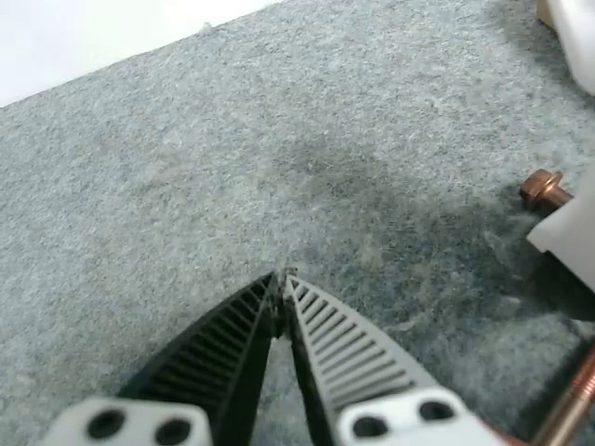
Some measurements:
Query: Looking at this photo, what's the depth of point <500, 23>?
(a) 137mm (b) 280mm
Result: b
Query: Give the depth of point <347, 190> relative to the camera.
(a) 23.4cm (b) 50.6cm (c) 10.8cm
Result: a
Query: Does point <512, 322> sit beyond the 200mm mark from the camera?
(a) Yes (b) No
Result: b
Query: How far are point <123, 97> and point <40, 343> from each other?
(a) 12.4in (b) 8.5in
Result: b
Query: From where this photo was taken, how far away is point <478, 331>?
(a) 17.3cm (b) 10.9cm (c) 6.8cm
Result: a
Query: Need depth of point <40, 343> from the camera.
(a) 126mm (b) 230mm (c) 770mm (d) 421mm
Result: b
